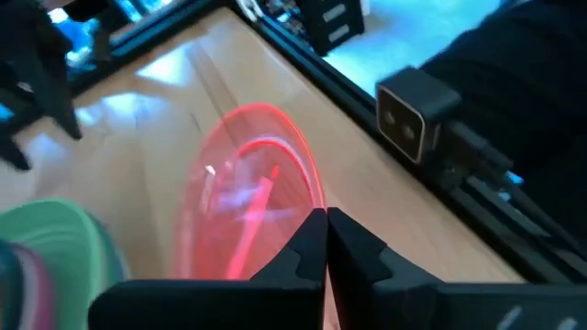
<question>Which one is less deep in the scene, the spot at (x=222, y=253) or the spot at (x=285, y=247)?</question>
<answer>spot at (x=285, y=247)</answer>
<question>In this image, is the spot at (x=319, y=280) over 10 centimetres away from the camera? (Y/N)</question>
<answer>N</answer>
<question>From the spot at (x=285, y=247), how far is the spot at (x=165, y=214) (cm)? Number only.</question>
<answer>21.3</answer>
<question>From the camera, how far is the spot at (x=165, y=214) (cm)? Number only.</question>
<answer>25.5</answer>
